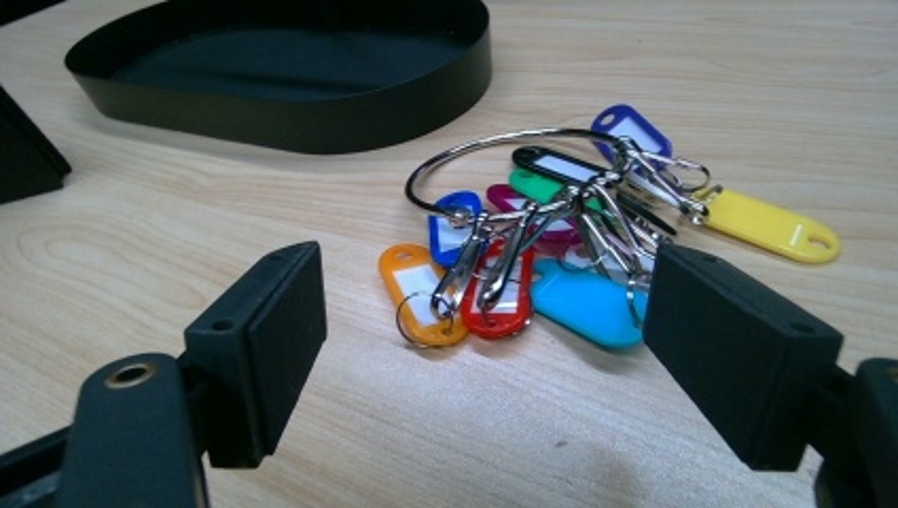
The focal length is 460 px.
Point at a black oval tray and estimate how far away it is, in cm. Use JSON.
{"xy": [318, 132], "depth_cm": 22.3}
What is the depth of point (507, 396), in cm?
13.2
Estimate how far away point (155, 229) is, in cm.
20.7
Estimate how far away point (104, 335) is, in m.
0.166
